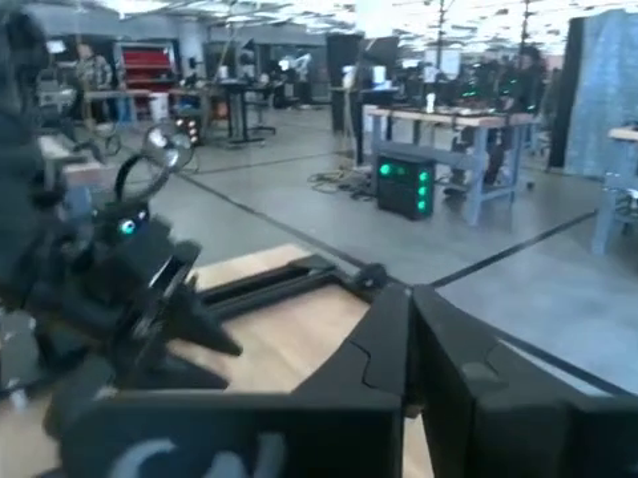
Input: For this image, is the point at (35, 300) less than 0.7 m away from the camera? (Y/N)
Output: Y
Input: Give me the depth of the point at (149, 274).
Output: Estimated at 0.34 m.
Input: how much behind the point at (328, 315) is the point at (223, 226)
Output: The point at (223, 226) is farther by 2.79 m.
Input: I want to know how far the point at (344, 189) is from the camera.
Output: That's 4.38 m.
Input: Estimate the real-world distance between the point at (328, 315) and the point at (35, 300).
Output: My estimate is 0.39 m.
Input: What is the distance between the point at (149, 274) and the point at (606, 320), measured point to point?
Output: approx 2.49 m
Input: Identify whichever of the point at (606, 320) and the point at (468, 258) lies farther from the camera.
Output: I think the point at (468, 258).
